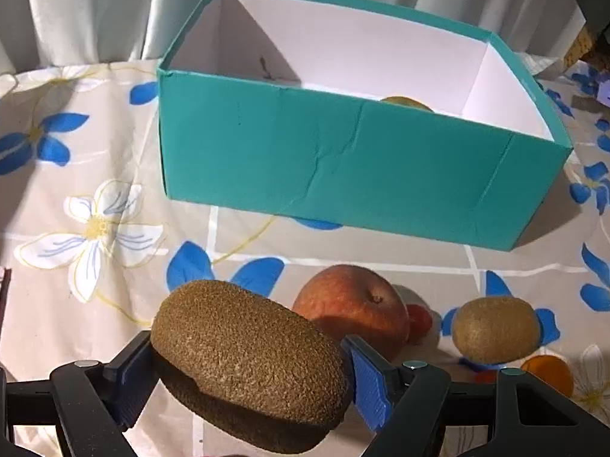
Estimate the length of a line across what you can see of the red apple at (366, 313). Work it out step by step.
Actual span ≈ 6.0 cm
Endpoints: (312, 278), (406, 339)
Apparent span = √((406 − 312)² + (339 − 278)²) = 112 px
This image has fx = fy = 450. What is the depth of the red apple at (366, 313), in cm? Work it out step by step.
Depth = focal length × actual span ÷ apparent span = 450 × 6.0 ÷ 112 = 24.1 cm
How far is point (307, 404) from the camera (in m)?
0.116
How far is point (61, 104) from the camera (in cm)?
41.7
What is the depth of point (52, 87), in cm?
43.8
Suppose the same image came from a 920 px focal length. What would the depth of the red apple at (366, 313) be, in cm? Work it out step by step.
Depth = focal length × actual span ÷ apparent span = 920 × 6.0 ÷ 112 = 49.3 cm
